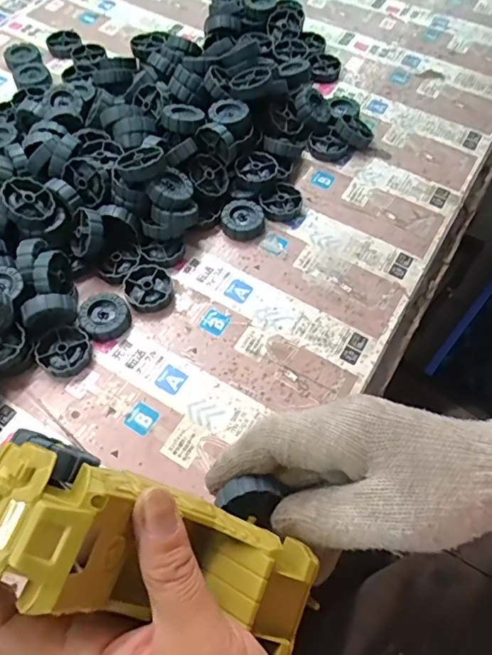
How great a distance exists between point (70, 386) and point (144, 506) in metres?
0.19

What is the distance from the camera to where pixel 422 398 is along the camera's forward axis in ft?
1.62

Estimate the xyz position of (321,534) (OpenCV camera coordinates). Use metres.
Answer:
(0.038, 0.105, 0.242)

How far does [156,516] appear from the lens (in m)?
0.20

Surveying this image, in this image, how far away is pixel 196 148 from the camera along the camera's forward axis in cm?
41.7

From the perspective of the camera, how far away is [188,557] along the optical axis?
0.20 m

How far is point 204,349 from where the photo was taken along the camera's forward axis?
1.234 ft

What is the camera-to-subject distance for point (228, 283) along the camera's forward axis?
40.8 cm

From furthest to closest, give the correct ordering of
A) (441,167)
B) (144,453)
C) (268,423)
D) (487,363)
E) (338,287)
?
1. (487,363)
2. (441,167)
3. (338,287)
4. (144,453)
5. (268,423)

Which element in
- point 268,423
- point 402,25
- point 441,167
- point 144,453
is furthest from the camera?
point 402,25

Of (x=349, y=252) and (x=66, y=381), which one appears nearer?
(x=66, y=381)

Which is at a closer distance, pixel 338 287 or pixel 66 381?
pixel 66 381

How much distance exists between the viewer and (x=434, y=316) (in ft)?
3.40

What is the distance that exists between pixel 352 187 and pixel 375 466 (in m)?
0.31

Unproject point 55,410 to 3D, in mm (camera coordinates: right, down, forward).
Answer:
(-138, 60, 348)

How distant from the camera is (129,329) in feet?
1.26

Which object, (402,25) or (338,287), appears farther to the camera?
(402,25)

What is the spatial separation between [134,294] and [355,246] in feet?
0.65

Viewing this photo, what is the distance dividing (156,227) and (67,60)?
0.29 m

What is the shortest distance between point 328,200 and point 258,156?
7.8cm

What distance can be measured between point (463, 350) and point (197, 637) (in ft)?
3.19

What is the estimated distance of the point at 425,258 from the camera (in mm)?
421

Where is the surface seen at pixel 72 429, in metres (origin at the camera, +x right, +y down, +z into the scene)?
(-0.123, 0.073, 0.342)
